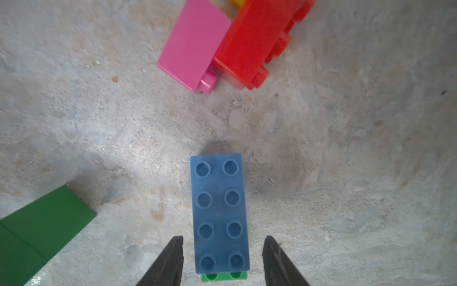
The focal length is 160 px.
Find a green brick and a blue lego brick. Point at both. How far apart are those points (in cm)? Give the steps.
Green brick: pixel (234, 275), depth: about 9.4 cm
Blue lego brick: pixel (221, 244), depth: about 8.8 cm
Offset in the image plane: about 2.2 cm
Depth offset = 9.4 - 8.8 = 0.6 cm
Total distance = sqrt(offset in the image plane^2 + depth offset^2) = sqrt(2.2^2 + 0.6^2) = 2.3 cm
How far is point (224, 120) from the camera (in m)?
0.110
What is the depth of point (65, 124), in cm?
10.8
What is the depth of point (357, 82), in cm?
10.5
